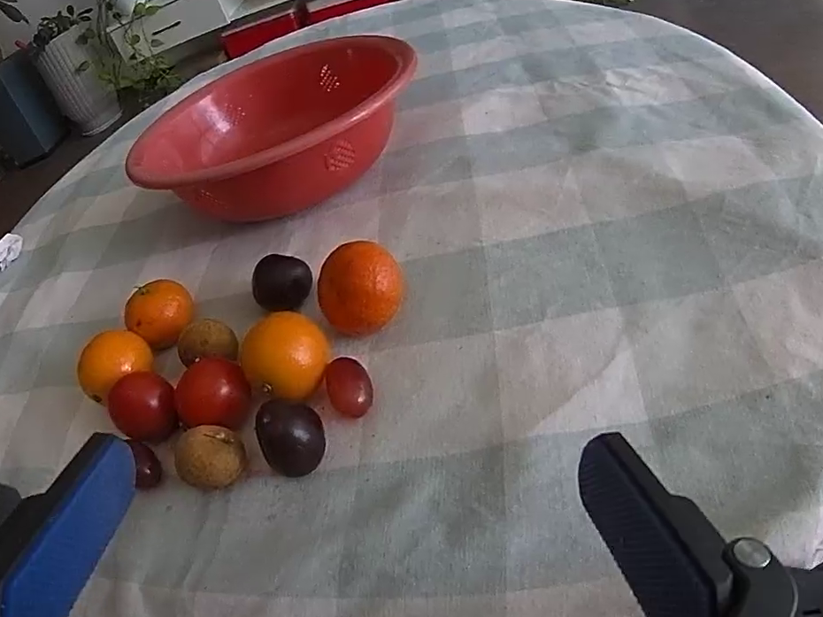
**Question:** Please work out how wide the dark plum-like fruit at (290, 428) is.
[A] 1.0 in [B] 1.9 in
**Answer:** A

**Question:** Which is closer to the camera if you compare the white tissue and the dark plum-like fruit at (290, 428)?
[A] the white tissue [B] the dark plum-like fruit
**Answer:** B

**Question:** how far apart the white tissue at (0, 253) and the dark plum-like fruit at (290, 428)
[A] 15.3 in [B] 8.3 in [C] 2.5 in [D] 4.6 in
**Answer:** A

